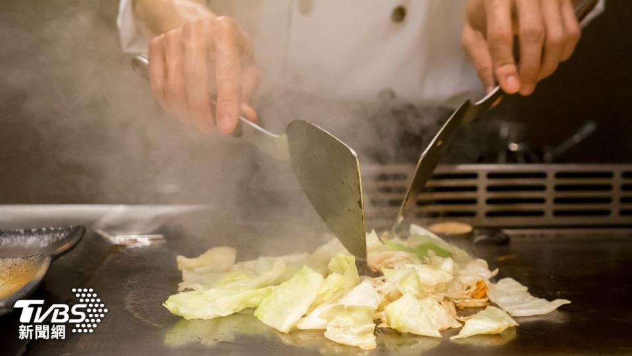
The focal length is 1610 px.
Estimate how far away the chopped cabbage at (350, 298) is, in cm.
138.6
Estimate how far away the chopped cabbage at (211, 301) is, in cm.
140.5
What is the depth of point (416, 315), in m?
1.374
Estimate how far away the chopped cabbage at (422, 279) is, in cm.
142.6
